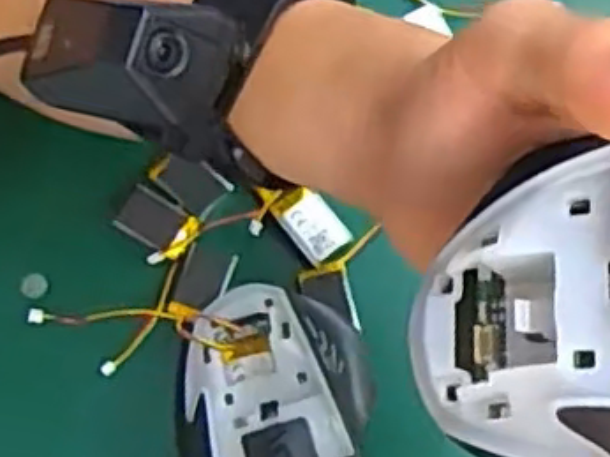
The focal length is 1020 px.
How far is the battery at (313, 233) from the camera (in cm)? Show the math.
Opposite edges: (290, 196), (335, 254)
Physical span ≈ 3.1 cm
Span in pixels = √((335 - 290)² + (254 - 196)²) = 73 px
Distance = focal length × physical span / span in pixels = 1020 × 3.1 / 73 = 43.3 cm
